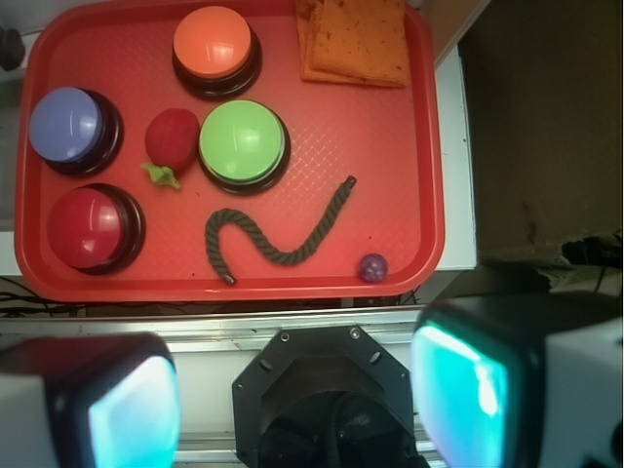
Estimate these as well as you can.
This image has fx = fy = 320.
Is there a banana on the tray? No, there isn't.
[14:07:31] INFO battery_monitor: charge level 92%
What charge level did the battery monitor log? The battery monitor logged a charge level of 92%.
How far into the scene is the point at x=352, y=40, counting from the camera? 0.292 meters
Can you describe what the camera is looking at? The camera looks down at a red tray holding several colored dome buttons, a dark piece of rope, a red toy with a green top, a small purple ball and a folded orange cloth. Parts of the gripper, with glowing blue-green surfaces, show at the bottom of the view.
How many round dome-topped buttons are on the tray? There are four dome-topped buttons on the tray.
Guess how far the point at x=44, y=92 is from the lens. 0.307 meters
